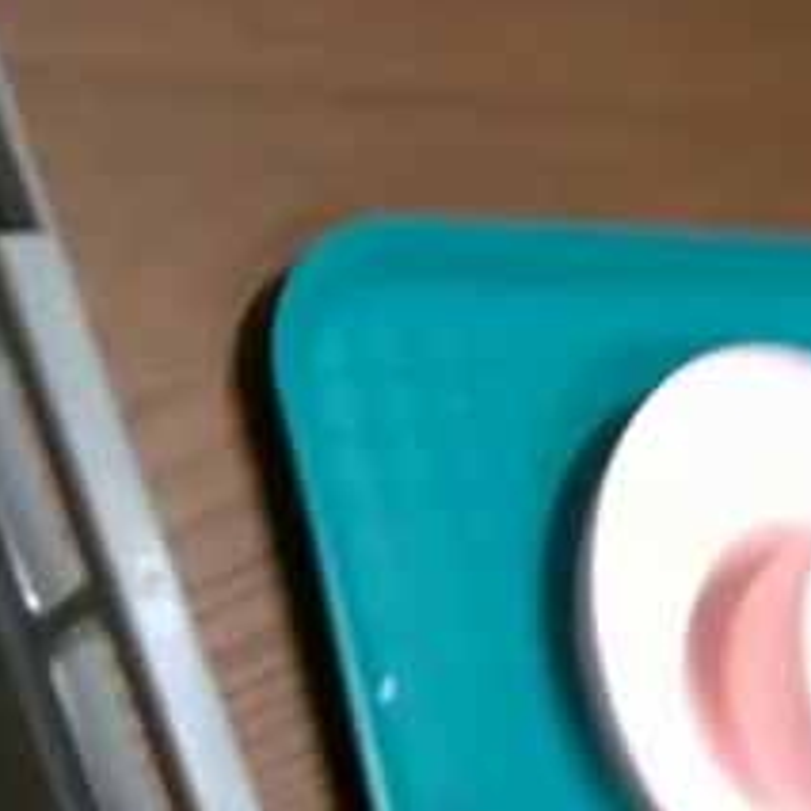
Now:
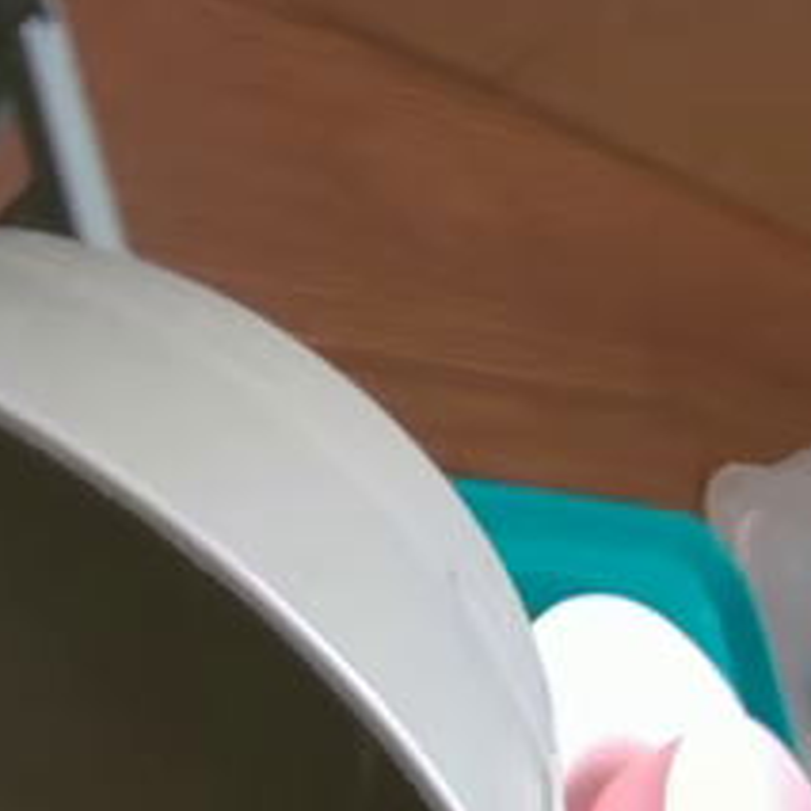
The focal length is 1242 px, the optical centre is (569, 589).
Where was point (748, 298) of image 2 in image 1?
out of view
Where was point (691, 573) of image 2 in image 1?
out of view
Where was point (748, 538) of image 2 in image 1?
out of view
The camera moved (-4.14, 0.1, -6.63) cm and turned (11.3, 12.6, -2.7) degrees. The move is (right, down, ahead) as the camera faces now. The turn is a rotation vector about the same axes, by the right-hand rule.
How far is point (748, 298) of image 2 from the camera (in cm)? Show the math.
Same point in image 1: out of view, so can't triangulate
Depth: about 75.4 cm
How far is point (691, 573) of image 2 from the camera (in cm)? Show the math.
Same point in image 1: out of view, so can't triangulate
Depth: about 57.2 cm
